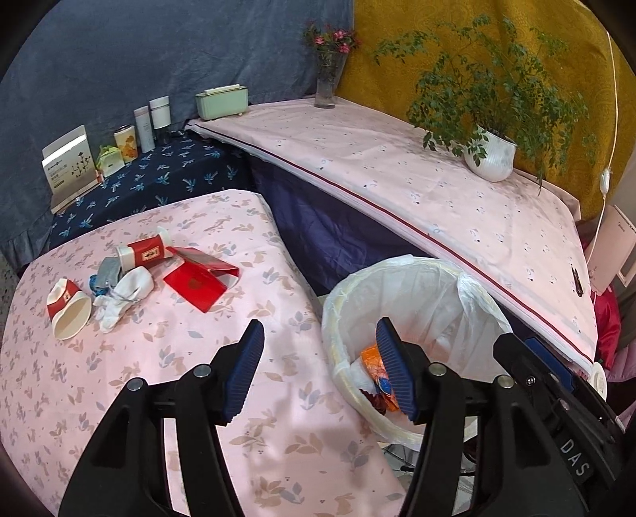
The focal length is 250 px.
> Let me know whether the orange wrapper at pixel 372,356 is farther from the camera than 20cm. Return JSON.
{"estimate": true}
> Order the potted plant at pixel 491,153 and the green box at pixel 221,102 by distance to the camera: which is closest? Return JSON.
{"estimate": "potted plant"}
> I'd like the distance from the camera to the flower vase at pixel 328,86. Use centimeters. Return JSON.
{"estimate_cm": 90.3}
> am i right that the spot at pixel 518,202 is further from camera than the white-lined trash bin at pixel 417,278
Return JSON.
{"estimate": true}
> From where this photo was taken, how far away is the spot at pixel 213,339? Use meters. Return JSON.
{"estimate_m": 0.245}
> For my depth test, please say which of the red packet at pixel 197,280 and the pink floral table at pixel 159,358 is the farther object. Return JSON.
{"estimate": "red packet"}
